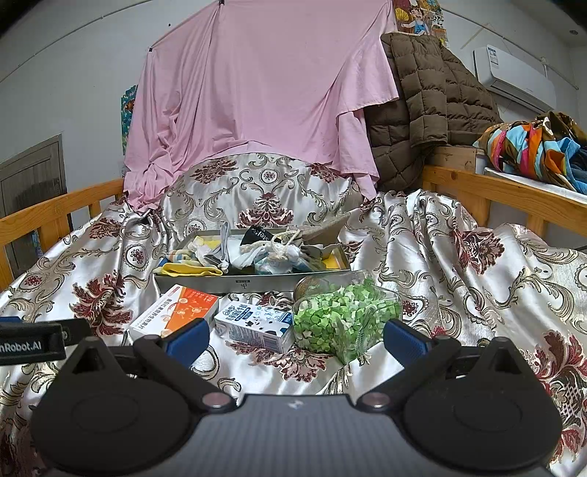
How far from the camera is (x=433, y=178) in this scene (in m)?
0.74

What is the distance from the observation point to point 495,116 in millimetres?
718

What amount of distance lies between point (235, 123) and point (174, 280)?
0.87 meters

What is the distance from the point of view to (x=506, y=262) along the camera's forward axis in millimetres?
321

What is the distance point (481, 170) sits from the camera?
0.58 metres

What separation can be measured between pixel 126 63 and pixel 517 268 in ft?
5.60

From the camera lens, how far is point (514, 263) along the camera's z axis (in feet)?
1.00

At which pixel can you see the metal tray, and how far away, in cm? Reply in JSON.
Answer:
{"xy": [239, 284], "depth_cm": 43.9}

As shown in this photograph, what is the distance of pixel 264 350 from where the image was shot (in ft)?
1.06

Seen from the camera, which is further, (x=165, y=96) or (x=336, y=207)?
(x=165, y=96)

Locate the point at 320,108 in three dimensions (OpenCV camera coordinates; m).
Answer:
(0.107, -0.652, 1.085)

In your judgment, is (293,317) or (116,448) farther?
(293,317)

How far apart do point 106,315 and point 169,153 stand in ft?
3.00

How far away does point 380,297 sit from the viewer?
0.32 metres

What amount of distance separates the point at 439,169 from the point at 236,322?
70.8 cm

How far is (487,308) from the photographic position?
0.971 feet

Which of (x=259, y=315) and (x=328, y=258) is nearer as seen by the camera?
(x=259, y=315)

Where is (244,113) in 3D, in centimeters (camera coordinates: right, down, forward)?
(-22.5, -61.4, 104.8)
